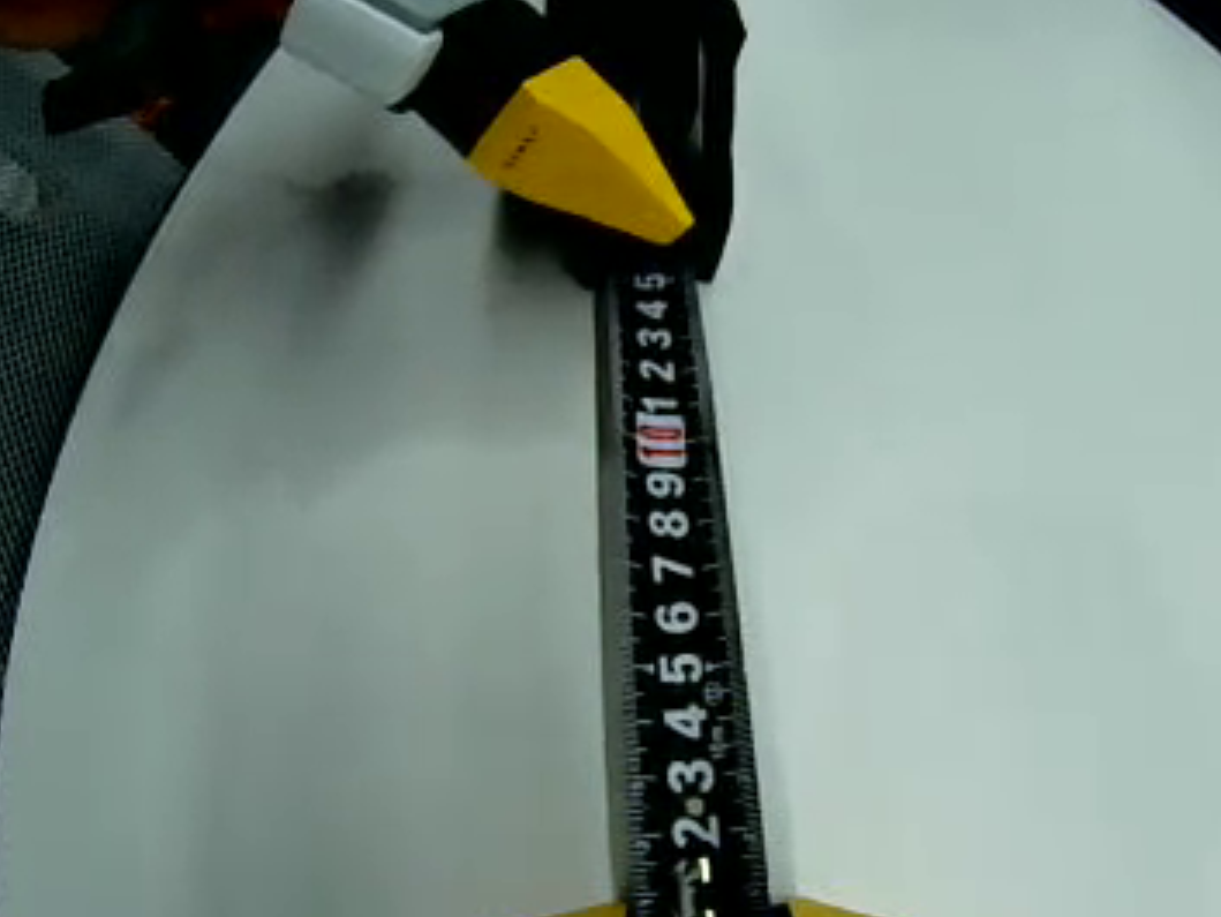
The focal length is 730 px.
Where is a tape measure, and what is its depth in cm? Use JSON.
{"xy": [693, 846], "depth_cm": 11.3}
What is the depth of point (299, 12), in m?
0.112
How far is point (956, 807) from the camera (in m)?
0.134
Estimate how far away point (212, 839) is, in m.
0.127
